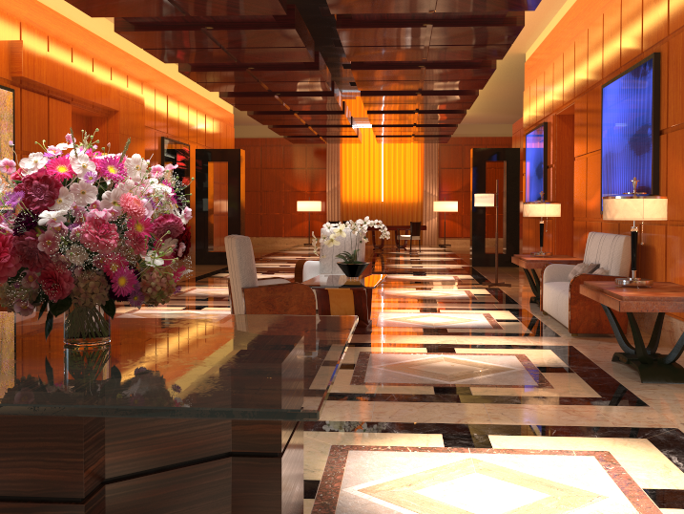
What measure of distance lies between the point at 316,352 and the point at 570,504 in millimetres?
1500

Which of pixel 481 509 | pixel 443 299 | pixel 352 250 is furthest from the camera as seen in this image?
pixel 443 299

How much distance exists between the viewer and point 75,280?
2.42m

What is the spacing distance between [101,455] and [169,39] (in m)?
9.06

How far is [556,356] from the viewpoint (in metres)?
6.79

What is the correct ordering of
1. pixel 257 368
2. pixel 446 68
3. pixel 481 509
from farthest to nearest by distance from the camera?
pixel 446 68 → pixel 481 509 → pixel 257 368

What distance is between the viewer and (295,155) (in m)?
29.6

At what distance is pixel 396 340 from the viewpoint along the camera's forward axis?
762cm

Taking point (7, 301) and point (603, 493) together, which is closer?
point (7, 301)

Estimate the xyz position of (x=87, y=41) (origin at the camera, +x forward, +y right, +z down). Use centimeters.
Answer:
(1235, -375, -317)

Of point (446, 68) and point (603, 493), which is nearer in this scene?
point (603, 493)

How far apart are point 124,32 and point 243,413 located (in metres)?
9.09

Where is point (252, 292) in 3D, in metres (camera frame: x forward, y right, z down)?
(6.44, -0.68, 0.27)

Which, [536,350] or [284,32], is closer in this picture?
[536,350]

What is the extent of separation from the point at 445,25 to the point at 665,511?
24.0 ft

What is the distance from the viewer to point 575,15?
1129cm

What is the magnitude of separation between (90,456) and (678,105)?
6316mm

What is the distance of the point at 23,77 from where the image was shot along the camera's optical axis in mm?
9985

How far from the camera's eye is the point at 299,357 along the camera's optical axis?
238 cm

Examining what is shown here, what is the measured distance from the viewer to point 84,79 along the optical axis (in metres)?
11.8

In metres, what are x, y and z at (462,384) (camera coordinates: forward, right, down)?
(5.70, 0.81, 0.85)

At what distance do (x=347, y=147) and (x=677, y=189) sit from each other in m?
22.7

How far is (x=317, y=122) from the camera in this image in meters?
20.2
